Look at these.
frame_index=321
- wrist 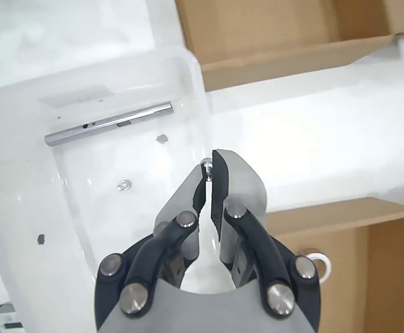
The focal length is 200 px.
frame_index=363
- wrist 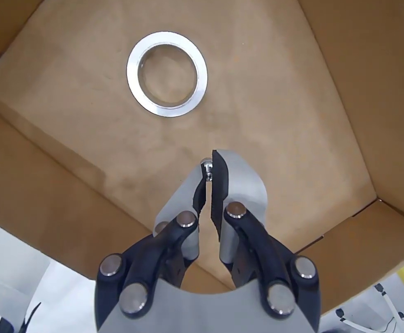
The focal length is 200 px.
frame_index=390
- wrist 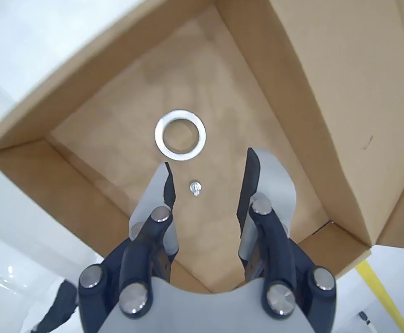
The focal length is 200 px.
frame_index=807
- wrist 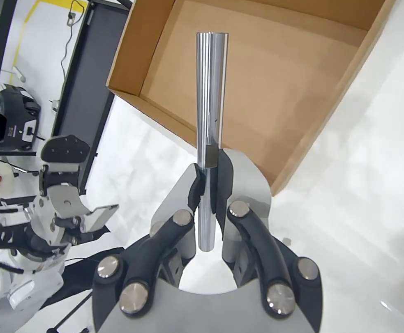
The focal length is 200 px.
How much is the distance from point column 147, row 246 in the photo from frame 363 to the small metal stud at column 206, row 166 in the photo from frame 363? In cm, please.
roughly 6.0 cm
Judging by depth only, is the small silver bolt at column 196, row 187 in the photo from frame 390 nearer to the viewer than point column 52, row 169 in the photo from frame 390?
no
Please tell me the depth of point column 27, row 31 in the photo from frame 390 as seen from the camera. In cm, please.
It's 16.5 cm away.
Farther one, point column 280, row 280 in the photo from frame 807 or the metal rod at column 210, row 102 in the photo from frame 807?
Looks like the metal rod at column 210, row 102 in the photo from frame 807.
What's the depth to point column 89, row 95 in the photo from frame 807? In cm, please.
79.0 cm.
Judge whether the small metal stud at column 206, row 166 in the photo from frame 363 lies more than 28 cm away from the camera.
no
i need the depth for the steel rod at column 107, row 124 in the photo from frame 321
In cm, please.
Around 23.7 cm.
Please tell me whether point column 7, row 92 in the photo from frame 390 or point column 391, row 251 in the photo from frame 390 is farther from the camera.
Farther: point column 391, row 251 in the photo from frame 390
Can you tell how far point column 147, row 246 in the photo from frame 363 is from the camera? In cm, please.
The camera is 7.6 cm from point column 147, row 246 in the photo from frame 363.
